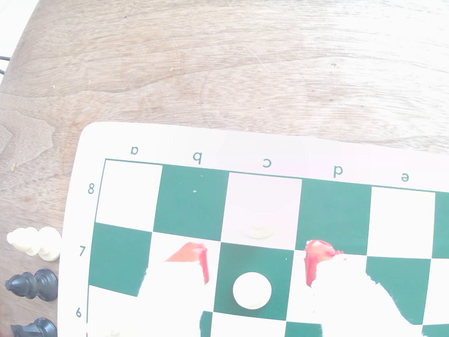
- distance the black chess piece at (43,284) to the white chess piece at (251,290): 12 centimetres
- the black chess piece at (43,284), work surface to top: 4 centimetres
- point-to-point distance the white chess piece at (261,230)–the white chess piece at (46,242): 13 centimetres
